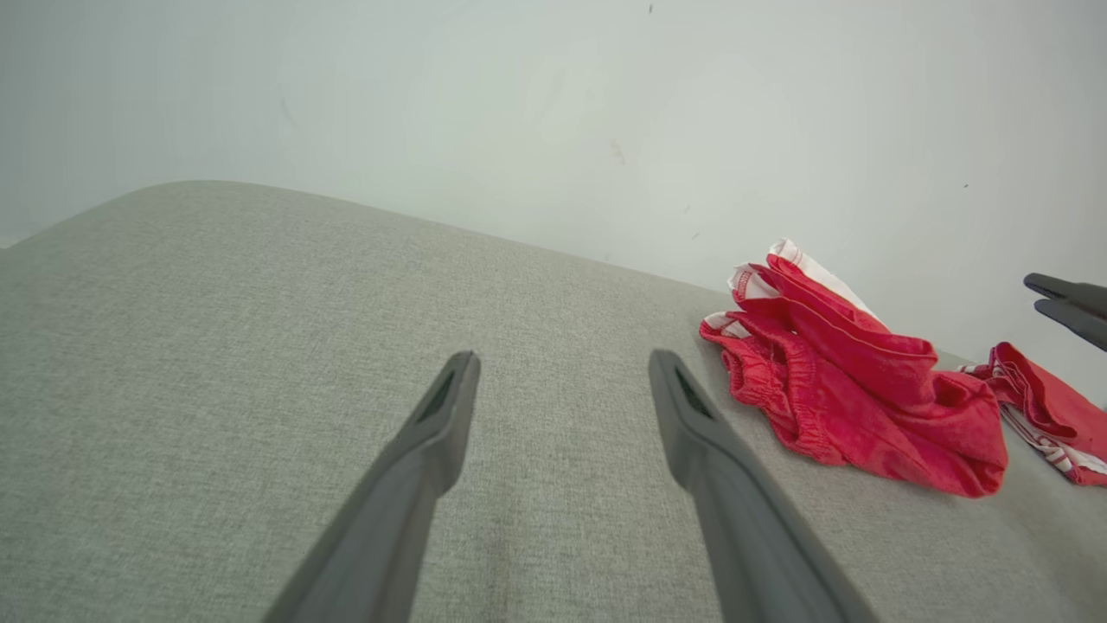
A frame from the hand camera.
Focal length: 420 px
Input: Does the width of the garment exceed 7in?
Output: no
Input: Which is further off, the garment or the grey cushion?
Output: the garment
